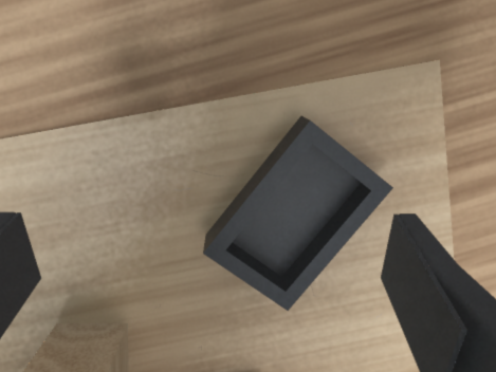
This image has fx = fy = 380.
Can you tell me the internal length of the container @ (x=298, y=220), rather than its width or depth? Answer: approximately 6.6 cm
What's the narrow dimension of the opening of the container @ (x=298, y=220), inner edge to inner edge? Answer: approximately 3.8 cm
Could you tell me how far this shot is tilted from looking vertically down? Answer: approximately 17 degrees
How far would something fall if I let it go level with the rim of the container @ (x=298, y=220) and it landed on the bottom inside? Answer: approximately 1.5 cm
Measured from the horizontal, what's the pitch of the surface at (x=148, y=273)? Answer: approximately 0 degrees
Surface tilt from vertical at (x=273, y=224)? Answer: approximately 90 degrees
